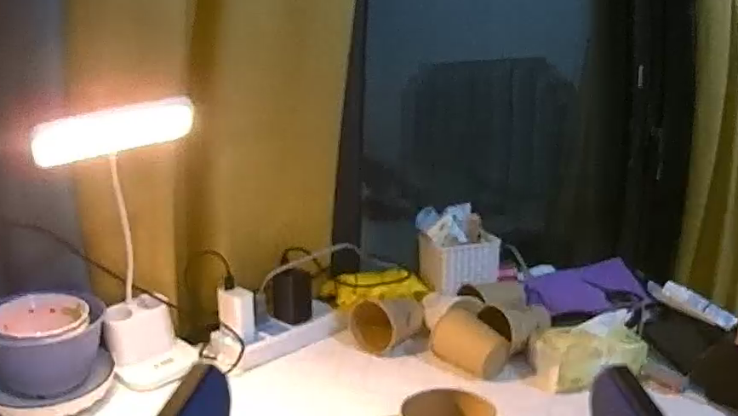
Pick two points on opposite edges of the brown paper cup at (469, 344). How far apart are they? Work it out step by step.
Real size ≈ 9.4 cm
Edge pixels: (438, 323), (502, 366)
Size in pixels = √((502 - 438)² + (366 - 323)²) = 77 px
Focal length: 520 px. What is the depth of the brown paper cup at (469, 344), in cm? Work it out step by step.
Distance from the camera = focal length × real size / size in pixels = 520 × 9.4 / 77 = 63.5 cm
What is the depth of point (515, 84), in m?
1.069
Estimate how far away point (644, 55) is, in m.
1.169
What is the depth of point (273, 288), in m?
0.677
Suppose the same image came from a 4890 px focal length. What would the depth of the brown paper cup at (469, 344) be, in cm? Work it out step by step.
Distance from the camera = focal length × real size / size in pixels = 4890 × 9.4 / 77 = 597.0 cm
